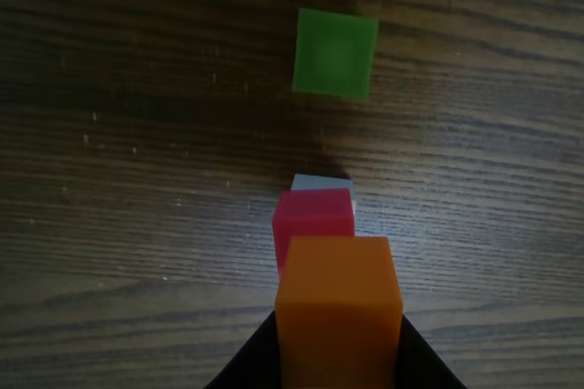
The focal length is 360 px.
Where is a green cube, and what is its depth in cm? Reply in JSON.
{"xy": [334, 50], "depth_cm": 11.7}
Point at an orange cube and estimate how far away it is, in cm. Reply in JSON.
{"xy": [340, 311], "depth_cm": 7.8}
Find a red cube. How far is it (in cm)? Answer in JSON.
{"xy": [314, 220], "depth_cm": 11.1}
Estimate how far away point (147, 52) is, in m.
0.142
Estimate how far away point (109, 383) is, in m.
0.202
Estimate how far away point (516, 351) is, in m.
0.200
